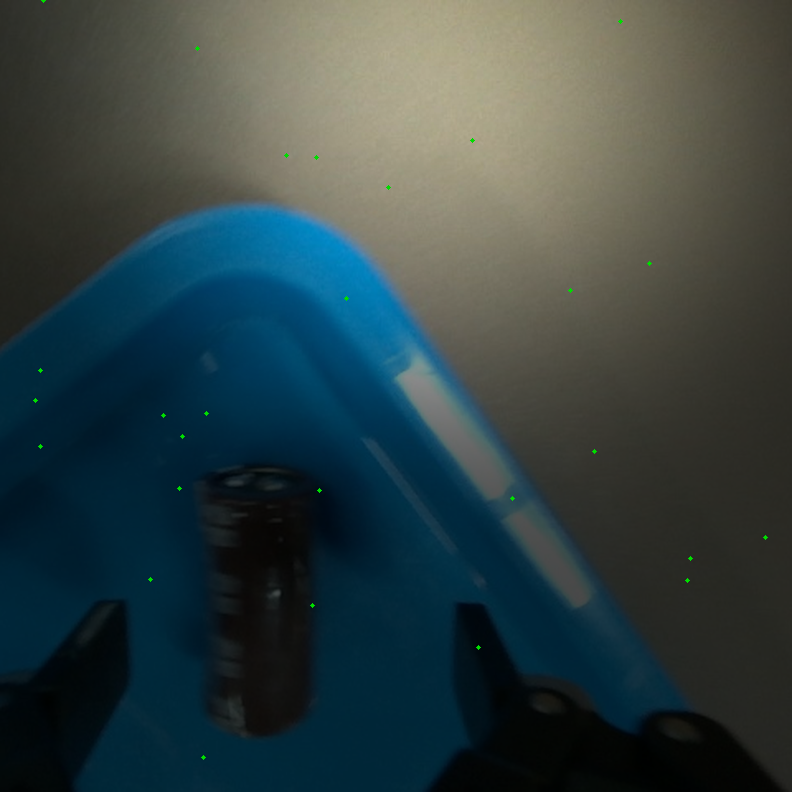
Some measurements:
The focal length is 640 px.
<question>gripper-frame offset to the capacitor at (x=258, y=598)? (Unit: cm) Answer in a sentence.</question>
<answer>Travel 0.6 centimeters left, 2.1 centimeters up and 2.1 centimeters back.</answer>
